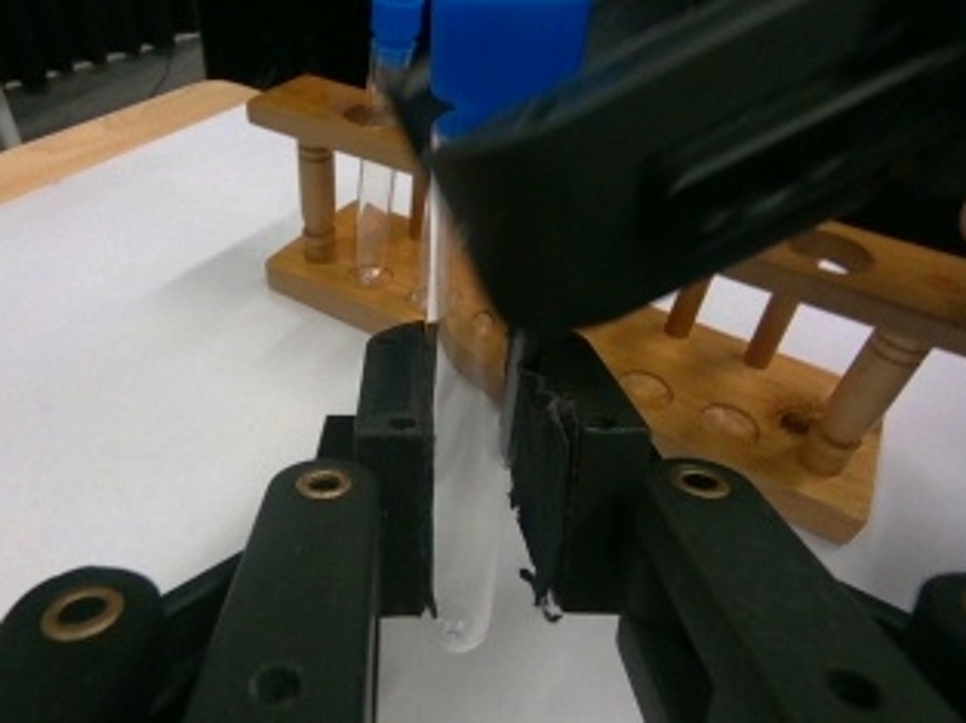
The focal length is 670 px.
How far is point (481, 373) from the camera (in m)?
0.076
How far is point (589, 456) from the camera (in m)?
0.073
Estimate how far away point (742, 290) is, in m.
0.313
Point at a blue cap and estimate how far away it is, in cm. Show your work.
Location: (506, 29)
Edges: (432, 61), (579, 61)
Apparent size = 579 - 432 = 147 px
Actual size ≈ 1.3 cm
Distance = focal length · actual size / apparent size = 670 · 1.3 / 147 = 5.9 cm
